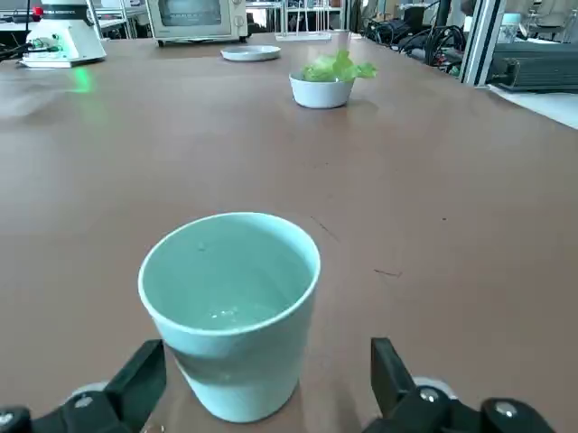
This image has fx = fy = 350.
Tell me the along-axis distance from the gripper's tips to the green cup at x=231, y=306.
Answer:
~0.050 meters
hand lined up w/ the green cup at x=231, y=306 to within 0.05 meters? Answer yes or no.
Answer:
yes
